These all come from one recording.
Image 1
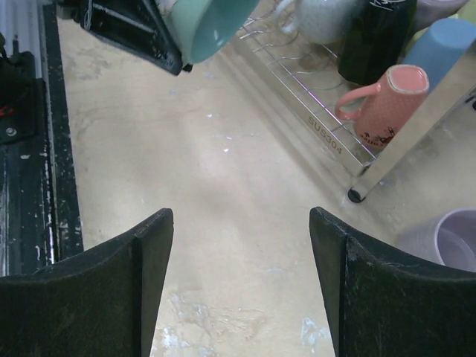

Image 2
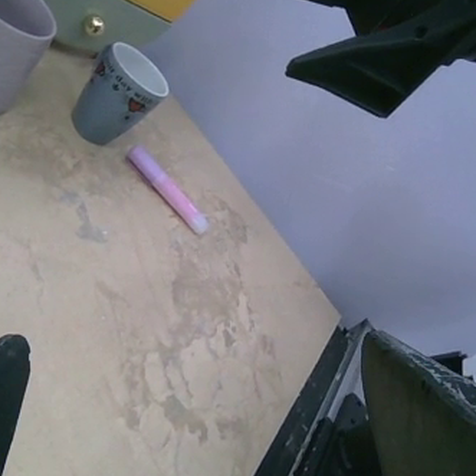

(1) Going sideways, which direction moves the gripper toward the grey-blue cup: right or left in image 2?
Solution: Left
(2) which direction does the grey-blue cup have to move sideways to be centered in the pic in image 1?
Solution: Left
